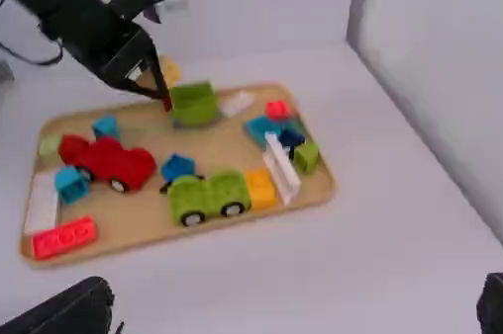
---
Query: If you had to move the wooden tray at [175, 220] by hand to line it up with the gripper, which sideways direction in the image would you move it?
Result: right
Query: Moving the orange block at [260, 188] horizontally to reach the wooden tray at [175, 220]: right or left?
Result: left
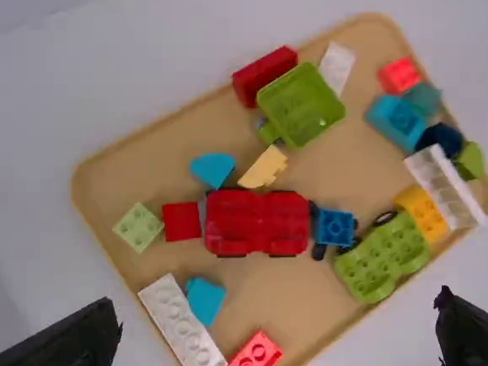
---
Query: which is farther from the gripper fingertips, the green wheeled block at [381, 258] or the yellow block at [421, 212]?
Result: yellow block
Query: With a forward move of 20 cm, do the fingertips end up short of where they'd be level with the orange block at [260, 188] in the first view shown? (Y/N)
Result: Y.
